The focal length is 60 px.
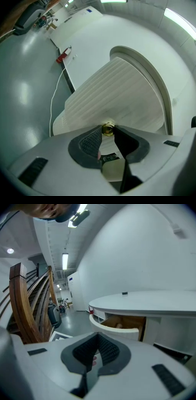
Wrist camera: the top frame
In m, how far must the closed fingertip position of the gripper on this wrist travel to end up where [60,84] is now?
1.067

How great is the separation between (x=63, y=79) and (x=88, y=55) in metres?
0.642

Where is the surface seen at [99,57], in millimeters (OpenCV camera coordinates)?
(9, -669, 838)

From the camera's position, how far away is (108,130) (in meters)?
0.086

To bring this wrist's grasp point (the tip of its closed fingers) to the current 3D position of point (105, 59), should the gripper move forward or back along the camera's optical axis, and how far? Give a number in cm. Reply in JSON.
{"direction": "forward", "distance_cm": 69.5}

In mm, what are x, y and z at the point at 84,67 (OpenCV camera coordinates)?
(-246, -529, 937)

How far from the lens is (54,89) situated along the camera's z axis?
0.732 metres

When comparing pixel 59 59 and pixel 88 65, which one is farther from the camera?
pixel 59 59

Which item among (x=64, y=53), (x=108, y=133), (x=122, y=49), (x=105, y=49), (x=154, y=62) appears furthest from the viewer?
(x=64, y=53)

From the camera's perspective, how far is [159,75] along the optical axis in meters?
0.089

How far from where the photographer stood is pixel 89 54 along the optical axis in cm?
91.4

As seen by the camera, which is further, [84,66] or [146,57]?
[84,66]

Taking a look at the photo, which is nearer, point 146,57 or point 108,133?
point 108,133

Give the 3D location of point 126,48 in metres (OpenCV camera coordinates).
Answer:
(0.084, -0.159, 0.135)

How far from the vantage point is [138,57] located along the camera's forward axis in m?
0.116

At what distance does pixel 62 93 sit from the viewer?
32.42 inches

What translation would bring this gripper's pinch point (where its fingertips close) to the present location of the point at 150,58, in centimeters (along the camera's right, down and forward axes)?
(72.9, -65.3, 42.5)

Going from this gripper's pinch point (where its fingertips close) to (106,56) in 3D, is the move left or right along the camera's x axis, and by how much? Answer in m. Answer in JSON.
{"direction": "right", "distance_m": 0.096}

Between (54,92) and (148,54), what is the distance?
146.6cm

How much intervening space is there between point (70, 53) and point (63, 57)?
18.0 centimetres

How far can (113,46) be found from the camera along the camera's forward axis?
750 millimetres

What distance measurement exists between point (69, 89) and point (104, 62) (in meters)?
0.755

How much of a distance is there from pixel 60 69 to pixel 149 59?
166.5 centimetres

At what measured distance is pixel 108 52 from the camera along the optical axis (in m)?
0.782

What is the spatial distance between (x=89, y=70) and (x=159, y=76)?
0.948 meters

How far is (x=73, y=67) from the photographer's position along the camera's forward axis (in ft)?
3.377

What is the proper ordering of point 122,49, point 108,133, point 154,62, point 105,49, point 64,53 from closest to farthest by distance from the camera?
point 108,133, point 122,49, point 154,62, point 105,49, point 64,53
